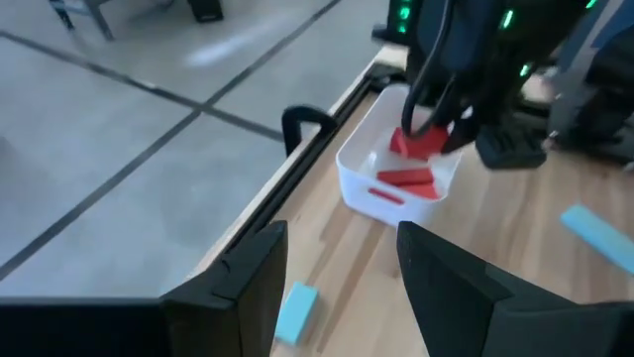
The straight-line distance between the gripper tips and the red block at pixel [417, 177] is 37 cm.
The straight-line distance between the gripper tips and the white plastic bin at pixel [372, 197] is 30 cm.
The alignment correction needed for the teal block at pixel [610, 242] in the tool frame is 34 cm right and 14 cm down.
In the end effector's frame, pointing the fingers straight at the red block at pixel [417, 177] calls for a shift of 13 cm right and 9 cm down.
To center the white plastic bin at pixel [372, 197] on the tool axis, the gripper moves 6 cm right and 10 cm down.
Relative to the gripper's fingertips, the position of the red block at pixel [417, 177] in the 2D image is higher.
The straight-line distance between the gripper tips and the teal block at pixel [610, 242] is 44 cm.
